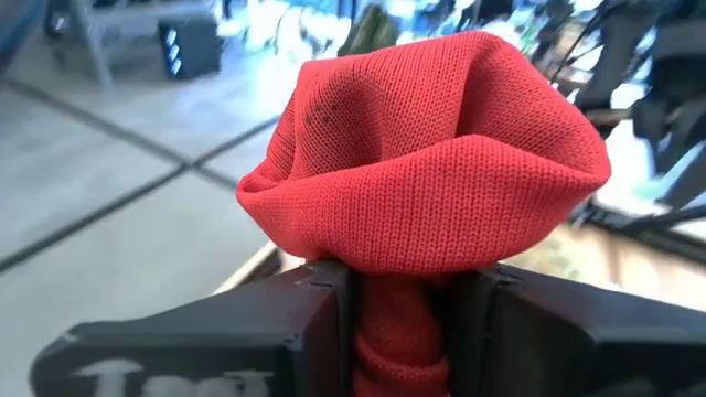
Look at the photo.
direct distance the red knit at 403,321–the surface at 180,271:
1.70 meters
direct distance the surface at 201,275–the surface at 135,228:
0.47 meters
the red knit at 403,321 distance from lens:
0.08 meters
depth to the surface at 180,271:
1.56 meters
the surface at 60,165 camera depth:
2.05 meters
